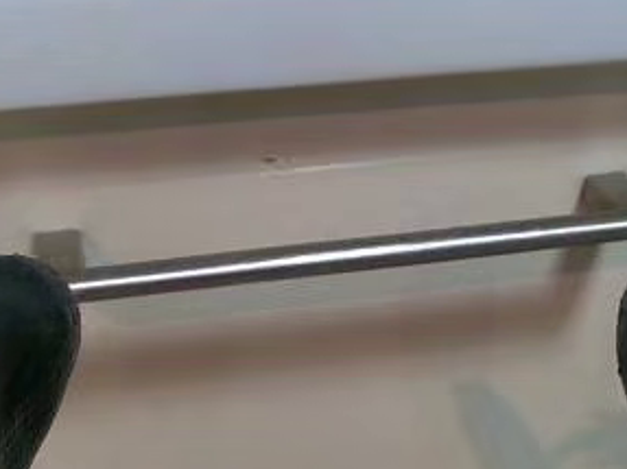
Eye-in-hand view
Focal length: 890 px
How far do you reckon pixel (263, 299) is from pixel (411, 402) (inches)? Roughly is fine. Write numbers in words. Three inches
Of pixel (455, 249) and pixel (411, 402), which has the smaller depth? Pixel (455, 249)
For the log: distance between pixel (243, 136) and pixel (62, 101) (inches)? Roughly is fine. Write numbers in words. Two inches
Tell me the distance from the camera to pixel (210, 238). [inches] Roughly is fine. Write numbers in words. Eleven inches
Which one is more in the foreground, pixel (263, 299) or pixel (62, 101)? Pixel (62, 101)
How far apart are pixel (479, 406) and pixel (210, 238) in real space, point to point (inches)? Roughly is fine. Write numbers in words. Five inches
What's the distance to pixel (479, 406) from the camera position (inches)? Roughly is fine. Write numbers in words. Fourteen inches
